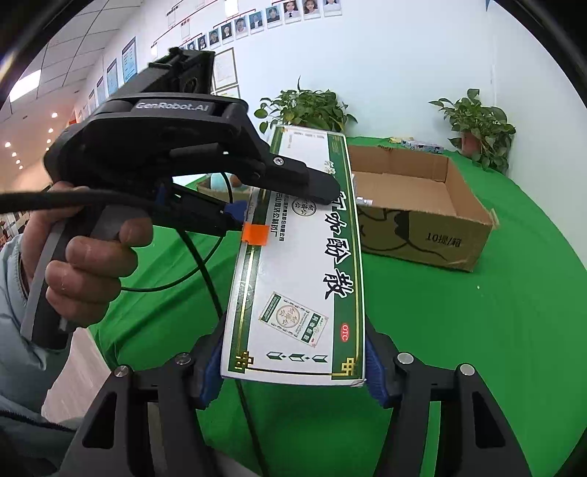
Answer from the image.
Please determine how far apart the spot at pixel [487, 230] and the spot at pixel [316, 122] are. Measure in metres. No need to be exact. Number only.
1.00
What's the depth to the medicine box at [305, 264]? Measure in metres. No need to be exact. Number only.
0.11
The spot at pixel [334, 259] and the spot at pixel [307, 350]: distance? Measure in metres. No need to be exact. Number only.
0.05
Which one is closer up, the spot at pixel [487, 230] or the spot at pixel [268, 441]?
spot at pixel [268, 441]
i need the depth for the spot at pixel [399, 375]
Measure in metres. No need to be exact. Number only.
0.07
